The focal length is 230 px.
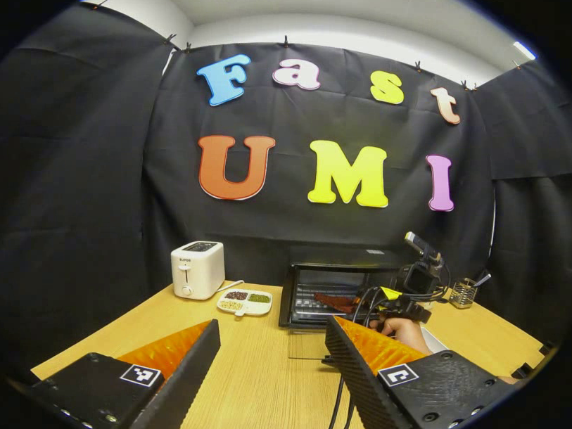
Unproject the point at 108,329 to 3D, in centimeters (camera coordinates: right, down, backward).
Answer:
(-38.7, 28.1, -31.1)

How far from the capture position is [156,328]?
379 millimetres

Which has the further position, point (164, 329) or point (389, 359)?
point (164, 329)

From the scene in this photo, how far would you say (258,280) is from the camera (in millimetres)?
792

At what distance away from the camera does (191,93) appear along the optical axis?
0.77 meters

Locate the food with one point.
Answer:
(331, 299)

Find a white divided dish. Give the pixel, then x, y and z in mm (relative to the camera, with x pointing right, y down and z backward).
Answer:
[245, 302], at (-111, 272, -566)

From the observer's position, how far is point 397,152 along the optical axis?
0.85 meters

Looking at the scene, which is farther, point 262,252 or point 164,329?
point 262,252

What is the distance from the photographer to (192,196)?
787mm

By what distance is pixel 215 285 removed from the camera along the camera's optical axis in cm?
61.6

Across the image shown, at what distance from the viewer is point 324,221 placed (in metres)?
0.81

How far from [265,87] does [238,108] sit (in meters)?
0.17

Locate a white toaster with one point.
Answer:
(197, 270)

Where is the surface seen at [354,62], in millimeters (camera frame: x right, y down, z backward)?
(359, -882, -849)

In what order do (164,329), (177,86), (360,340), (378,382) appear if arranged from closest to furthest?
(378,382)
(360,340)
(164,329)
(177,86)

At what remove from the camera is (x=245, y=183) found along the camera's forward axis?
809mm

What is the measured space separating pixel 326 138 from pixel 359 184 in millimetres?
242

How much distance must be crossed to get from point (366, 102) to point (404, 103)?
227 mm

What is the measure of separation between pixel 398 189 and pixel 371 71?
0.71 m
